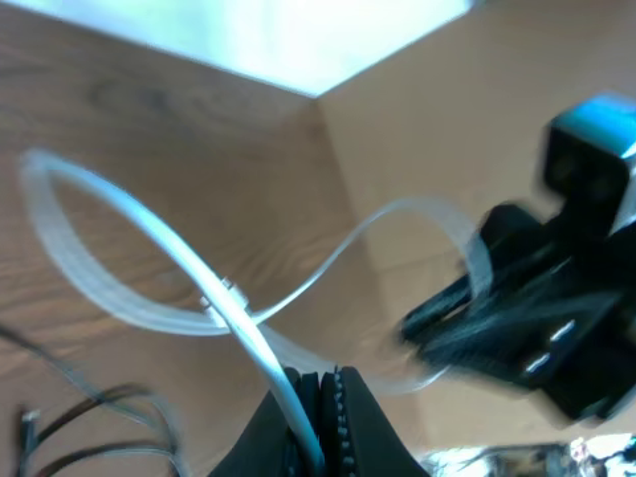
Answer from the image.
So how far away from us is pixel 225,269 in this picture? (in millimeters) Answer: About 573 millimeters from the camera.
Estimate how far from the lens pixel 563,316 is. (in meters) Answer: Roughly 0.173 meters from the viewpoint.
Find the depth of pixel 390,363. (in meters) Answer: Maybe 0.880 meters.
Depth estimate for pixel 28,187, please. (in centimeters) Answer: Approximately 39.4 centimeters.
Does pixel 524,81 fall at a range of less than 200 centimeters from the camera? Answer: Yes
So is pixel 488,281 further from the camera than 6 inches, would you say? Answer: Yes
